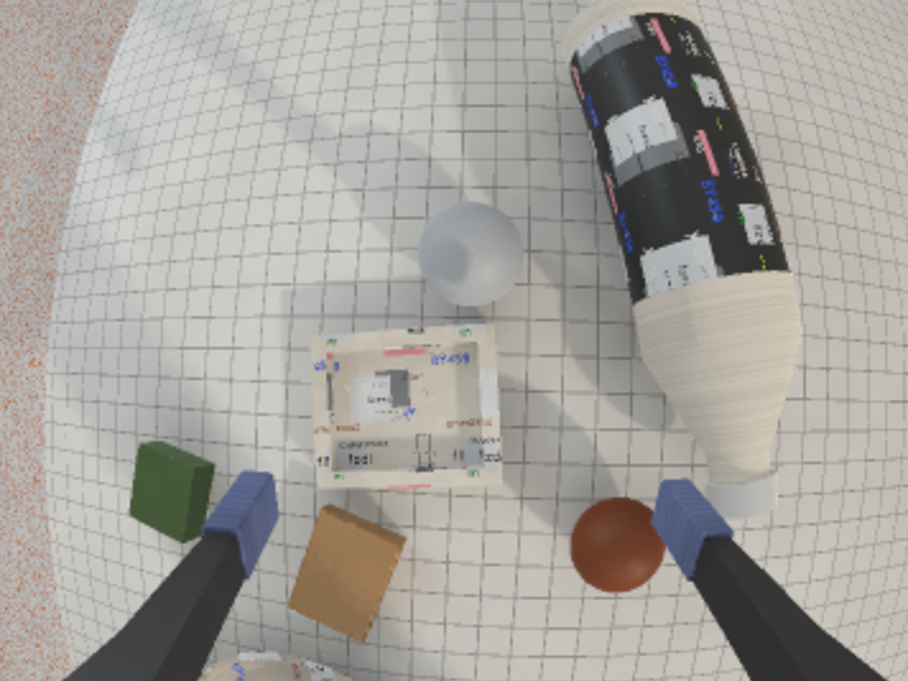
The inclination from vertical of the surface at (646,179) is 40°.
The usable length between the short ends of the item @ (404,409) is 64 millimetres.
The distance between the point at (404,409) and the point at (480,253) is 74 millimetres.
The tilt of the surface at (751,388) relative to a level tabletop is 28°.
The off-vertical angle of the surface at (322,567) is 90°.
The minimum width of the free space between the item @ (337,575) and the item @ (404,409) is 9 millimetres.
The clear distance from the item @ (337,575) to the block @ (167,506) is 58 millimetres.
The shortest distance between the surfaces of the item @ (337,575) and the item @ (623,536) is 70 millimetres.
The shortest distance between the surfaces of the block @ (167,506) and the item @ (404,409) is 60 millimetres.
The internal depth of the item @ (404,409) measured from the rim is 8 millimetres.
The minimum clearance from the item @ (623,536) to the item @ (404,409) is 34 millimetres.
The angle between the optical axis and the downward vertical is 9°.
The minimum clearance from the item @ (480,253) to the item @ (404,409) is 7 millimetres.
